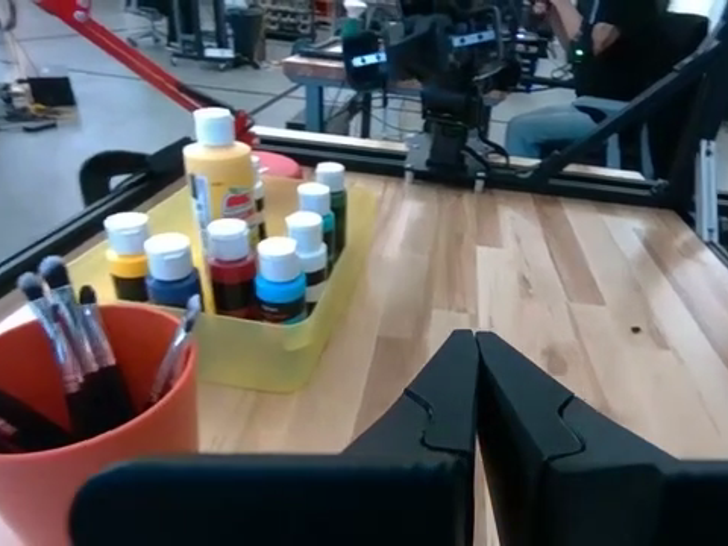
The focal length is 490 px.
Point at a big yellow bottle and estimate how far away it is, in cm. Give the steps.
Location: (222, 179)
Opposite edges: (188, 183), (250, 169)
Size in pixels = sqrt((250 - 188)^2 + (183 - 169)^2) = 64 px
Actual size ≈ 4.6 cm
Distance = focal length * actual size / size in pixels = 490 * 4.6 / 64 = 35.2 cm
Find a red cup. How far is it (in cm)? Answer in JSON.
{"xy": [29, 483], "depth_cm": 16.0}
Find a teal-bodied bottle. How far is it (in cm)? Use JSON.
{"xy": [313, 191], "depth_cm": 42.3}
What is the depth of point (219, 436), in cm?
31.6
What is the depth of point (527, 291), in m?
0.511
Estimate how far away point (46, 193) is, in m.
2.412
